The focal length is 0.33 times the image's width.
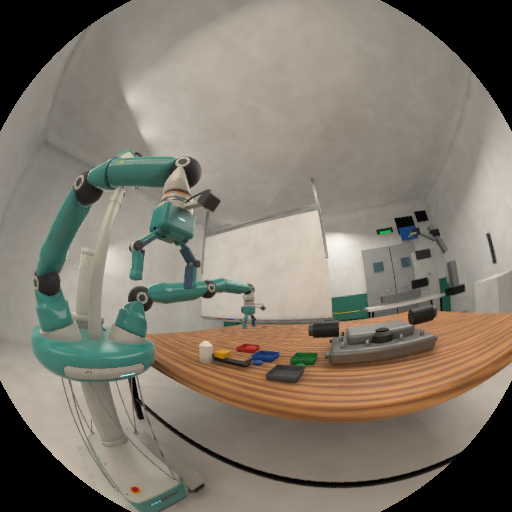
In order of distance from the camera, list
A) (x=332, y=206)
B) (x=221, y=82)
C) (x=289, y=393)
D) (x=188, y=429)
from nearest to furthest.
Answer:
(x=289, y=393)
(x=188, y=429)
(x=221, y=82)
(x=332, y=206)

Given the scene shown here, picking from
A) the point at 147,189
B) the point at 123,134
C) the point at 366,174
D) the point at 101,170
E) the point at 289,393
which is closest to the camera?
the point at 101,170

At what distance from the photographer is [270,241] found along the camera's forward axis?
118.60 inches

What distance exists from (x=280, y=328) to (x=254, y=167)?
253.8 centimetres

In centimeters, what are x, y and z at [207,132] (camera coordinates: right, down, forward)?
(-68.7, -174.9, 192.3)

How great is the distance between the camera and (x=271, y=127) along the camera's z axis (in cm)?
189.8

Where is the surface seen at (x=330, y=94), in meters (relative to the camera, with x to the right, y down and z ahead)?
(0.908, -1.968, 1.280)

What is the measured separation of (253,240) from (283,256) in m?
0.686

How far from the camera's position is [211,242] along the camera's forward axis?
3699mm

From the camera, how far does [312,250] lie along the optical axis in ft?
8.586

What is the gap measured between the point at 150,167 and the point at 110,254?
3.156 metres

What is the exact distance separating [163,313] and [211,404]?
8.261 ft

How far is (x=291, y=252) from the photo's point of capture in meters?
2.778

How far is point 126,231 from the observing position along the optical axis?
8.700 ft

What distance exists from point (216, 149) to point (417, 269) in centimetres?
473.7

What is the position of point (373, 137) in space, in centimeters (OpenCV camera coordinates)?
(182.7, -184.2, 176.6)

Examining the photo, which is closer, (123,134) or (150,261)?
(123,134)

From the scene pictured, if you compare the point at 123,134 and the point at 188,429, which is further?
the point at 123,134

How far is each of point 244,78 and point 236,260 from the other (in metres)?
2.945

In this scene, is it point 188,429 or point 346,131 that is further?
point 346,131

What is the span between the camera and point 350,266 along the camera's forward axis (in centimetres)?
365.1

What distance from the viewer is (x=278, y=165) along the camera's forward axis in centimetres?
264.9

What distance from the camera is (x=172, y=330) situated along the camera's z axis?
3265 millimetres
